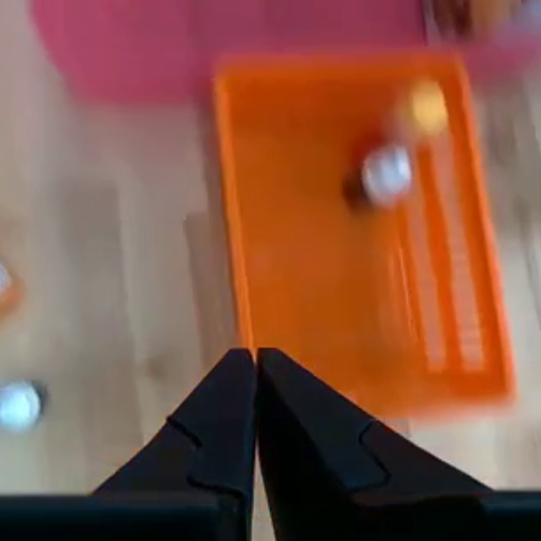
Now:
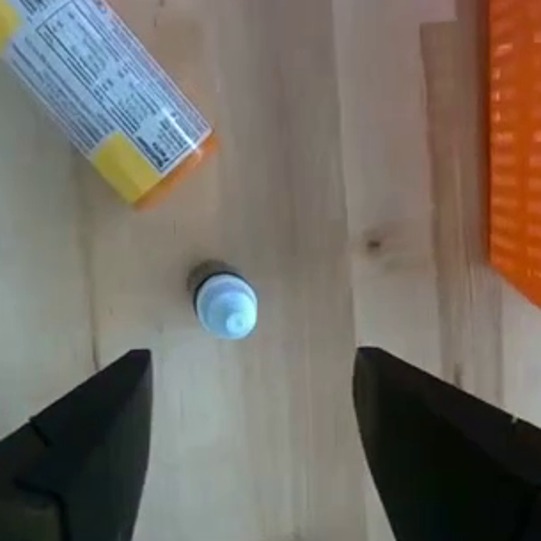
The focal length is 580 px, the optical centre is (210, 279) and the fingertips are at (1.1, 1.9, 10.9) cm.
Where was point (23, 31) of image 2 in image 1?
out of view
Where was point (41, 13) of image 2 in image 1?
out of view
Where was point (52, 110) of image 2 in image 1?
out of view
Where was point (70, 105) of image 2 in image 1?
out of view
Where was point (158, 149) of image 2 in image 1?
out of view
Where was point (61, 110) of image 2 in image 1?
out of view
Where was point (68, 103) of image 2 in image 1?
out of view
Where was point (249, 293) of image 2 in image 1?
[52, 401]
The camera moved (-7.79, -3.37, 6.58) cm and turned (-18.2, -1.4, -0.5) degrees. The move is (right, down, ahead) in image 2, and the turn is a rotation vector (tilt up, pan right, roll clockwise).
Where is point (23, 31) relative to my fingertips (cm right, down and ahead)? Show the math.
Match in image 1: out of view, so can't triangulate
Depth ≈ 14.9 cm
Right of the camera = (x − centre x) × depth ÷ focal length = (23 − 210) × 14.9 ÷ 580 = -4.8 cm
Down from the camera = (y − centre y) × depth ÷ focal length = (31 − 279) × 14.9 ÷ 580 = -6.4 cm
Offset = (right, down, depth) − fingertips = (-4.8, -6.4, 14.9) − (1.1, 1.9, 10.9) = (-5.9, -8.3, 4.0) cm
Is that point where the fingertips would close? no
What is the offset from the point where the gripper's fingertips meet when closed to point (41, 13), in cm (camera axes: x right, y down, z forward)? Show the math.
Match in image 1: out of view, so can't triangulate
Depth ≈ 14.8 cm
Right of the camera = (x − centre x) × depth ÷ focal length = (41 − 210) × 14.8 ÷ 580 = -4.3 cm
Down from the camera = (y − centre y) × depth ÷ focal length = (13 − 279) × 14.8 ÷ 580 = -6.8 cm
Offset = (right, down, depth) − fingertips = (-4.3, -6.8, 14.8) − (1.1, 1.9, 10.9) = (-5.4, -8.7, 3.9) cm
Is that point where the fingertips would close? no
